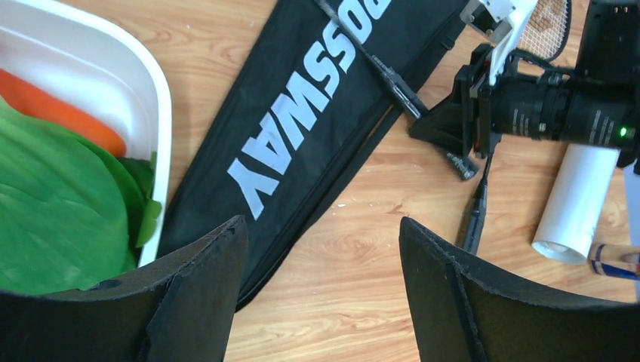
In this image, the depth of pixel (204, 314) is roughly 0.094 m.
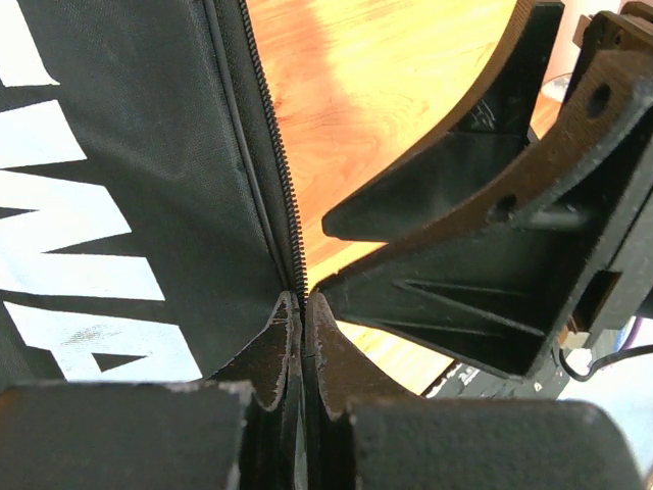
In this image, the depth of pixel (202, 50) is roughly 0.146 m.
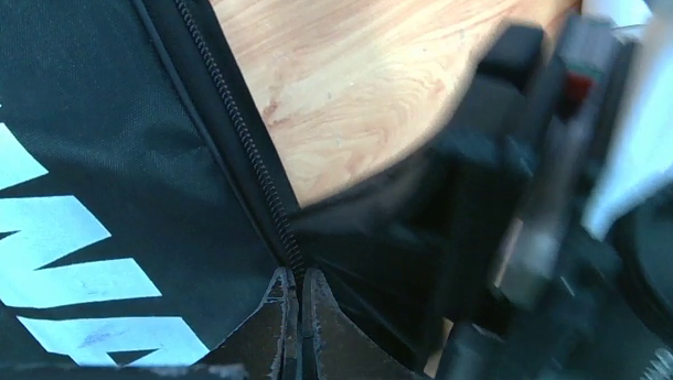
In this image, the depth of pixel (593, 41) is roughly 0.110 m.
